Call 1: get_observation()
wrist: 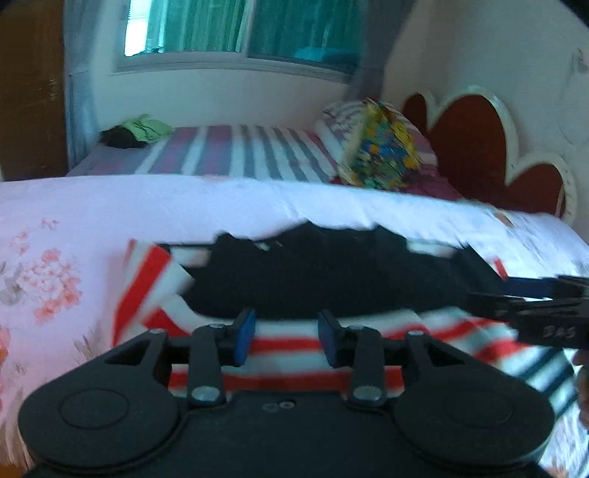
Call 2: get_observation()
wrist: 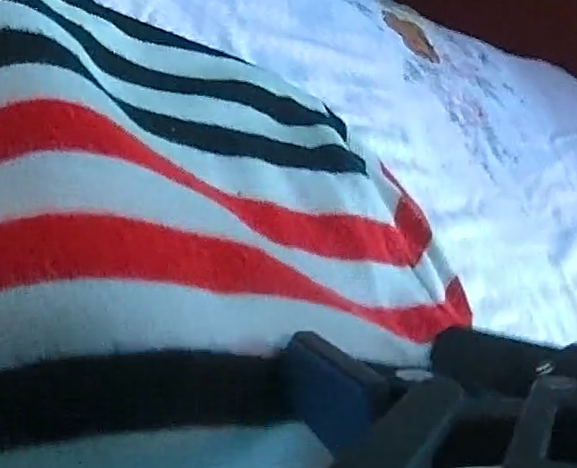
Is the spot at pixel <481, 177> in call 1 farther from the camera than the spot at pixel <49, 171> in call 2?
Yes
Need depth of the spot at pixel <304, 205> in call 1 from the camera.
36 cm
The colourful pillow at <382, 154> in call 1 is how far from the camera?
113 cm
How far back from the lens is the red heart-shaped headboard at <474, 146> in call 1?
108 cm
